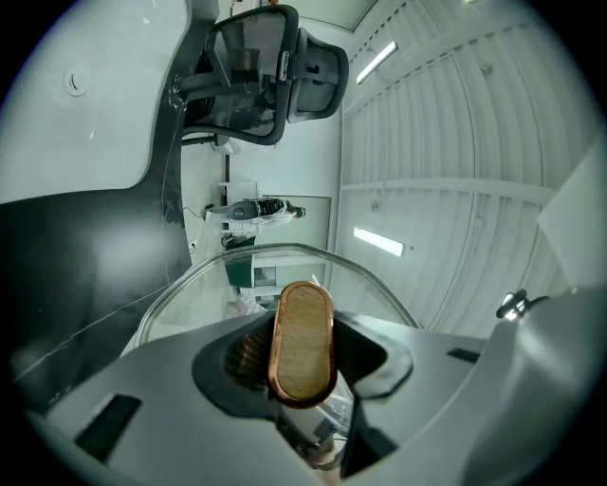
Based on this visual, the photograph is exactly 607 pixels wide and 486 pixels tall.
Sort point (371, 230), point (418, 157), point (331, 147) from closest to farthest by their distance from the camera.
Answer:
point (418, 157)
point (371, 230)
point (331, 147)

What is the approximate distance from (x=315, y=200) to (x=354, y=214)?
1.035m

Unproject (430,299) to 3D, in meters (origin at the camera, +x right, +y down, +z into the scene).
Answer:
(1.693, 0.780, 1.468)

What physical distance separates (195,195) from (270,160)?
1.927 metres

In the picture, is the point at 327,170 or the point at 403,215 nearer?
the point at 403,215

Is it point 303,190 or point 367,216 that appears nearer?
point 367,216

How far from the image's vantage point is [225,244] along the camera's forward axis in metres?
2.652

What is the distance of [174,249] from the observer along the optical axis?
0.240 meters

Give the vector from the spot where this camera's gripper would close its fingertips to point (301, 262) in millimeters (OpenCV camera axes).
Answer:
(-72, 533, 3812)

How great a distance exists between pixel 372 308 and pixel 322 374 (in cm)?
314.9

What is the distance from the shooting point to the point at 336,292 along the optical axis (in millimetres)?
4131

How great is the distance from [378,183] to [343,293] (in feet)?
9.500

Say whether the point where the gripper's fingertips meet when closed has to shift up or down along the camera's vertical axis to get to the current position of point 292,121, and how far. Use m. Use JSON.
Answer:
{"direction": "up", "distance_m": 0.481}

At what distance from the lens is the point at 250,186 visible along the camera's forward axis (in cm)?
254.6

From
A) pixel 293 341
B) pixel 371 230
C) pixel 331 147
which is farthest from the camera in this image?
pixel 331 147

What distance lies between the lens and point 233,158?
2666 mm

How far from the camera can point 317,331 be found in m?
0.084

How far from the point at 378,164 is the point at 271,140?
104.20 inches

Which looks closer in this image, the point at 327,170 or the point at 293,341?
the point at 293,341

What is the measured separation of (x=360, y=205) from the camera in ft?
9.822

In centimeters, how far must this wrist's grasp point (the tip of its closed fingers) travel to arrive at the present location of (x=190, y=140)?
99.2

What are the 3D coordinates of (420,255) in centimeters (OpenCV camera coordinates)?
(162.6, 20.2, 166.0)

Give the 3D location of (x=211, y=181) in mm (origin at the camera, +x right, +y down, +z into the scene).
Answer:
(-1514, -988, 2040)

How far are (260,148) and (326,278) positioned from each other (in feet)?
12.851

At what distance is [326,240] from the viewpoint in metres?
4.009

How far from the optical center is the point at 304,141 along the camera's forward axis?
116.31 inches

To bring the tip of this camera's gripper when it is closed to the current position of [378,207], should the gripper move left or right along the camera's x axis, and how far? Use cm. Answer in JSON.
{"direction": "right", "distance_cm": 116.8}
